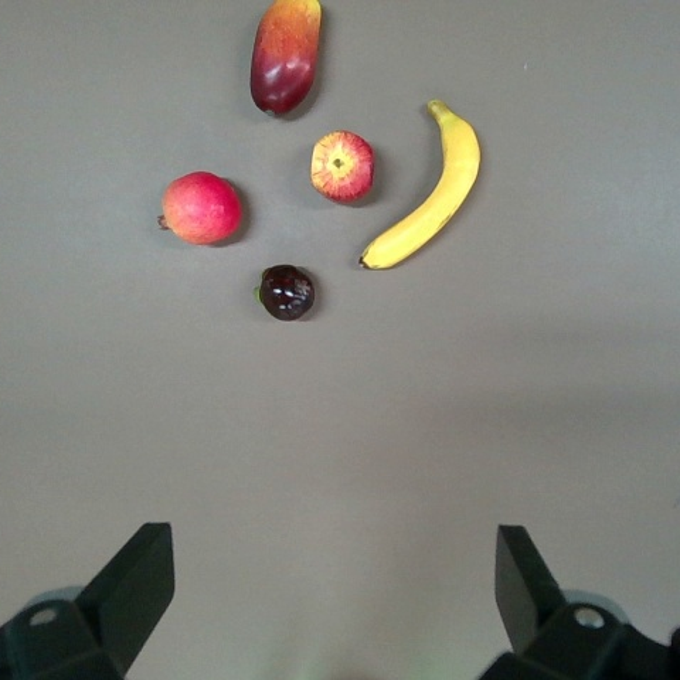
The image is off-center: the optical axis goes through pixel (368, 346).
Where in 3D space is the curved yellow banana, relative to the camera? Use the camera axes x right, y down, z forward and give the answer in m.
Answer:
(0.034, -0.111, 0.585)
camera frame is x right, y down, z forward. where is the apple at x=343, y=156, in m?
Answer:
(-0.025, -0.189, 0.547)
